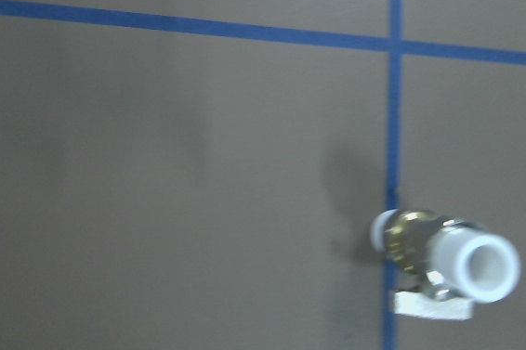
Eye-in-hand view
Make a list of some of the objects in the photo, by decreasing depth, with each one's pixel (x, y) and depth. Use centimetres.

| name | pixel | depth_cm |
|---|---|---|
| white rectangular piece | [413, 304] | 24.9 |
| white and metal cylinder | [458, 256] | 21.0 |

